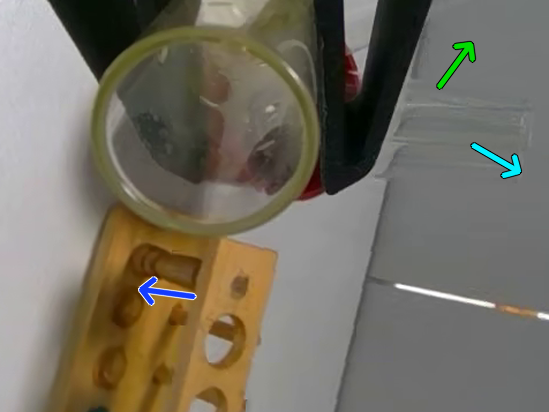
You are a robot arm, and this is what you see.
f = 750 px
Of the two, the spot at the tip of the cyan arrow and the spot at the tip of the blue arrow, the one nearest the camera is the spot at the tip of the blue arrow.
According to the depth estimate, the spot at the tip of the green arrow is 52 centimetres from the camera.
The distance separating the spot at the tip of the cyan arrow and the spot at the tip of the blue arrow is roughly 25 centimetres.
